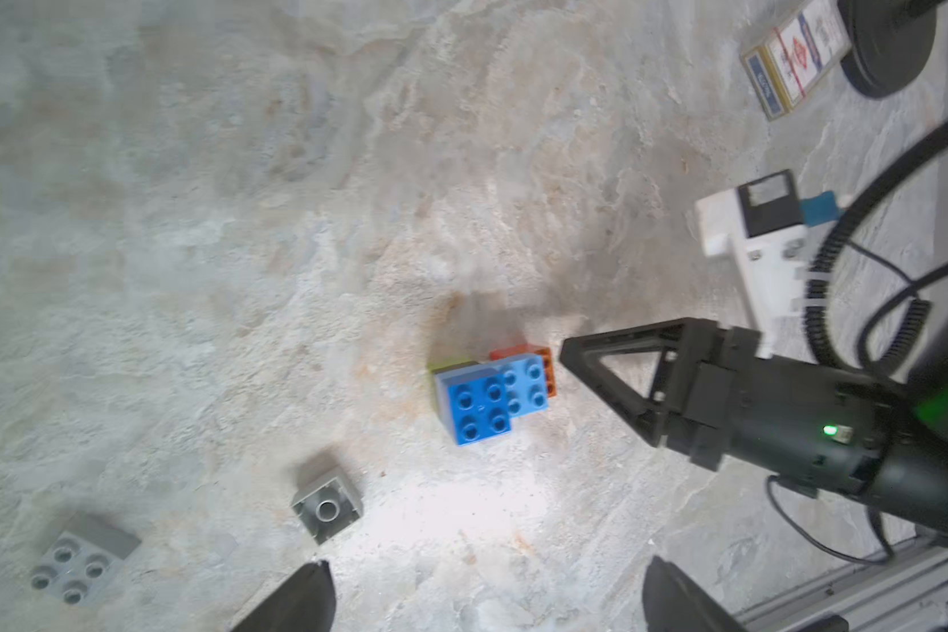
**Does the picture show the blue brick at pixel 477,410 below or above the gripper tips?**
above

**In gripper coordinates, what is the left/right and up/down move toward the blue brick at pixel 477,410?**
left by 0.8 cm; down by 3.6 cm

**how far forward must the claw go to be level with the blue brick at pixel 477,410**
12.3 cm

